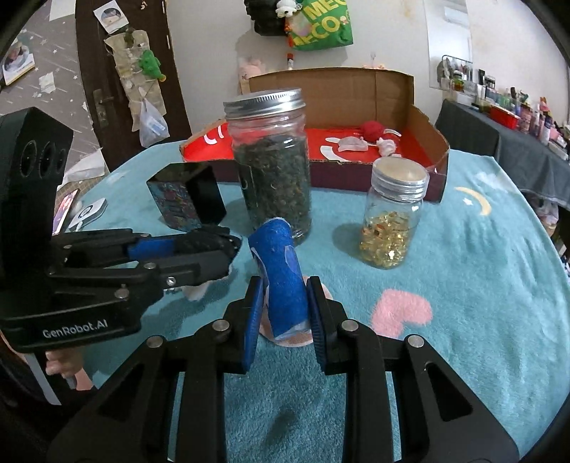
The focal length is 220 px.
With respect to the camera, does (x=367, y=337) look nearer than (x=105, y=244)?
Yes

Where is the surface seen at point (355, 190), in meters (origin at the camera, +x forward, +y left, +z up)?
(0.243, -0.083, 0.043)

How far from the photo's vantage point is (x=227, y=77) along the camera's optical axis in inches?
47.90

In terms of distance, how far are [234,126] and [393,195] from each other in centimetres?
11.1

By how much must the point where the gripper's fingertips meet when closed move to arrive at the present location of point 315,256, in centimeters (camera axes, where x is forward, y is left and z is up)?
(5.1, -2.6, 1.2)

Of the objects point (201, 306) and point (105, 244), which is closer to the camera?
point (105, 244)

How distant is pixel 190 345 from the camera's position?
0.226 feet

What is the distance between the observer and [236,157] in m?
0.151

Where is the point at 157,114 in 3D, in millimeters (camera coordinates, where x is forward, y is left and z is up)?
(1108, 805, 727)

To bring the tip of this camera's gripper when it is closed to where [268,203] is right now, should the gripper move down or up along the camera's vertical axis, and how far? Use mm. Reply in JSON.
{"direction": "up", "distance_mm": 54}

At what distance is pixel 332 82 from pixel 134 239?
0.437 m

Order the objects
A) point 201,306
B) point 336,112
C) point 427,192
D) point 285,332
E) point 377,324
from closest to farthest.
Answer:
1. point 285,332
2. point 377,324
3. point 201,306
4. point 427,192
5. point 336,112

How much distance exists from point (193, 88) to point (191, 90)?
32 mm

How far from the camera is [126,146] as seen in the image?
41.81 inches

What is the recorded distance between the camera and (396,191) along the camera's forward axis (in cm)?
11.9

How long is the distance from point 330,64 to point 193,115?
1.119m

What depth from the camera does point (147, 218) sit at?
10.36 inches

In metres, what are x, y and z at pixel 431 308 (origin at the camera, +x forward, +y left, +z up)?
(0.123, -0.106, -0.058)

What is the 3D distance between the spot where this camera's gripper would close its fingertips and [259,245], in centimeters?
3.0

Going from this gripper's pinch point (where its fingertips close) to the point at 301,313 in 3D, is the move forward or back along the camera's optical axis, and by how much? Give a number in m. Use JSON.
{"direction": "back", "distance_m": 0.029}

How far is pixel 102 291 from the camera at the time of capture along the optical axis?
0.215ft

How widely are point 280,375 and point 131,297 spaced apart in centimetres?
9.3

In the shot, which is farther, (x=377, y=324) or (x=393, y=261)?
(x=393, y=261)

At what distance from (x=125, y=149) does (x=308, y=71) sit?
127.1 cm

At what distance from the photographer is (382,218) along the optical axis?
0.138 meters

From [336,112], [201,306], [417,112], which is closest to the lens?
[201,306]

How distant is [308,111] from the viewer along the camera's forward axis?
429 millimetres
